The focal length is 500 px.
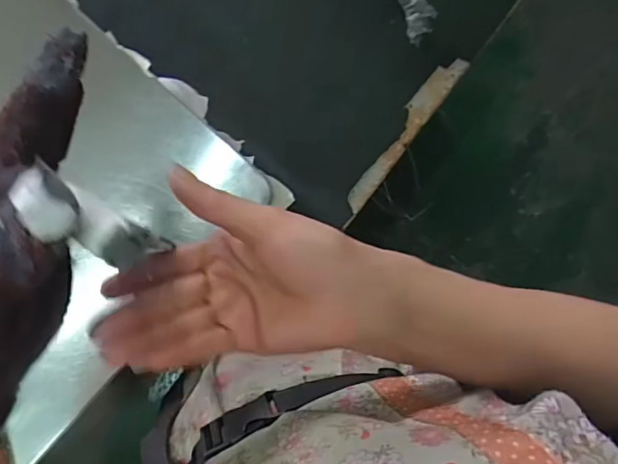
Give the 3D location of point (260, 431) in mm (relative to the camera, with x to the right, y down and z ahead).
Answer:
(-30, 125, 311)

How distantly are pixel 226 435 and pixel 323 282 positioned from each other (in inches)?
5.48

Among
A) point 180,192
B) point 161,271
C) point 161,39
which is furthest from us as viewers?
point 161,39

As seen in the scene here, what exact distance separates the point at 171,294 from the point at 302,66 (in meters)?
0.547

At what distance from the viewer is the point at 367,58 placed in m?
0.747

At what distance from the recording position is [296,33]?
73.7 centimetres

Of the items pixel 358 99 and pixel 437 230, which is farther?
pixel 437 230

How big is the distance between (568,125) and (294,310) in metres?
1.268

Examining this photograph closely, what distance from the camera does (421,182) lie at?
4.019 ft

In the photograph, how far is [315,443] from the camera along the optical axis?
9.95 inches

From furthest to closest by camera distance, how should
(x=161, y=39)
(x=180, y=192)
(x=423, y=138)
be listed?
(x=423, y=138)
(x=161, y=39)
(x=180, y=192)

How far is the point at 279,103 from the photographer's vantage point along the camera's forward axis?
0.738 metres

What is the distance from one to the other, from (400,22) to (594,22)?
41.05 inches

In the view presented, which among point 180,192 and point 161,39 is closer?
point 180,192

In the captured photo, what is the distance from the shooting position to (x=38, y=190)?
174 millimetres

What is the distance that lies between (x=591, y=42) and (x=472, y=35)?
0.979 meters

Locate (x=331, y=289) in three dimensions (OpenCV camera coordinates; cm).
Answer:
(1.2, 3.1, 26.6)

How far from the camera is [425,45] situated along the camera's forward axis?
74.2 cm

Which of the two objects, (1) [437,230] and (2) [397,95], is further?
(1) [437,230]

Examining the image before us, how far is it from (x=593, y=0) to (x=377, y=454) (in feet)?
5.443

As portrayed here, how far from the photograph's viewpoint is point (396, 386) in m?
0.321

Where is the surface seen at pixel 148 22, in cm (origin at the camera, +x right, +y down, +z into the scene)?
(-22.8, -29.8, 70.9)

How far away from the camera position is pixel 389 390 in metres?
0.316
